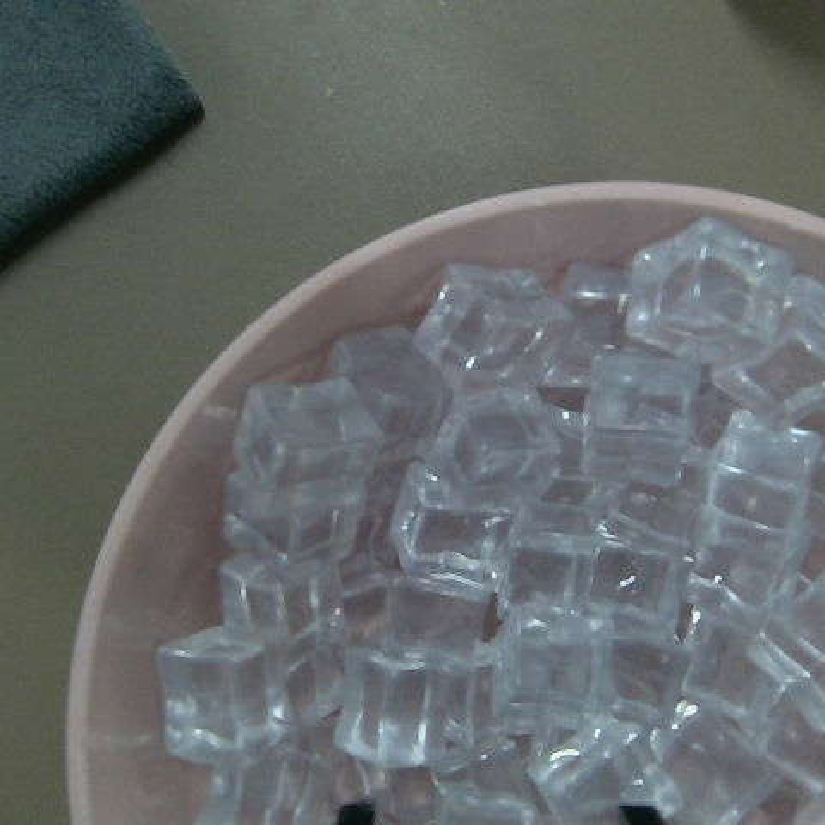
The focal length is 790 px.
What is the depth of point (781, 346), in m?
0.155
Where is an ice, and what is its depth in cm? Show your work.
Location: (707, 287)
Edges: (632, 271), (781, 308)
Size in pixels = √((781 − 632)² + (308 − 271)²) = 154 px
Real size ≈ 2.9 cm
Distance from the camera = focal length × real size / size in pixels = 790 × 2.9 / 154 = 14.9 cm
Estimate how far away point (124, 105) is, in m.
0.243
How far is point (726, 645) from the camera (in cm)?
18.5
